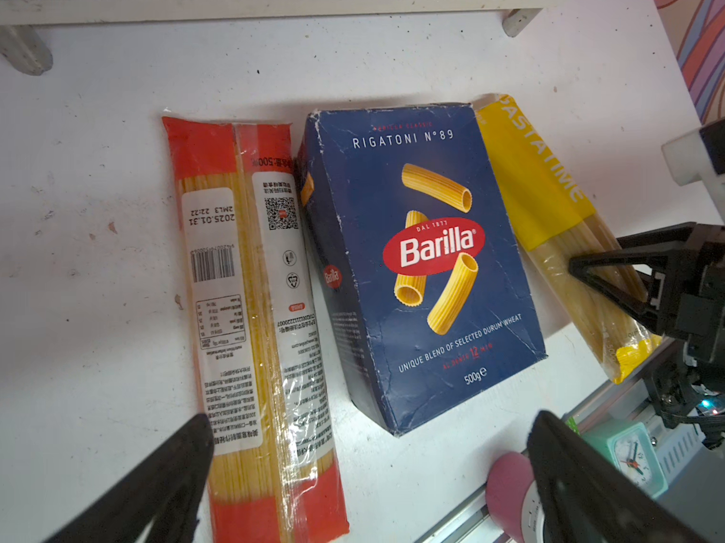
How much do the fingers need to go left or right to get in line with the red-ended bag located at (250, 317)? In metres, please. Return JSON. Use signs: + is right.
Answer:
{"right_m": -0.078}
Given the gripper's current pointing direction, how far ahead of the fingertips is the red-ended bag located at (250, 317)? In metres, please. Return JSON.
Answer:
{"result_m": 0.113}
